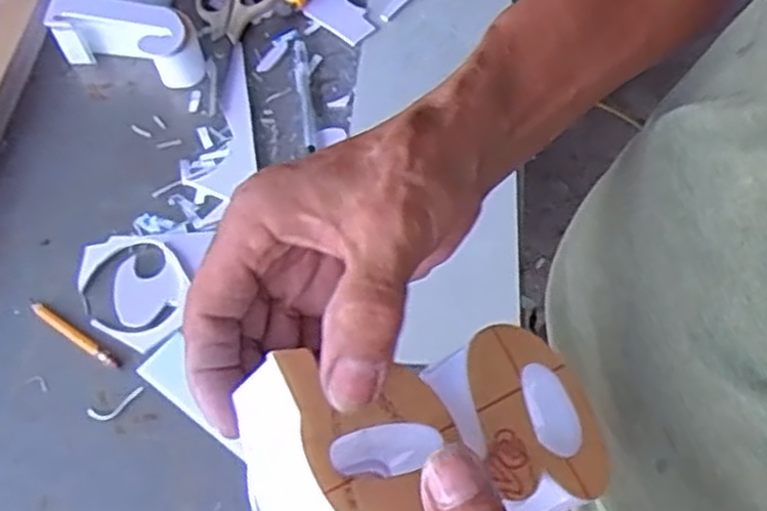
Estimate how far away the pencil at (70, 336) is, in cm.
56.1
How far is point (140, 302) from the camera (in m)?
0.575
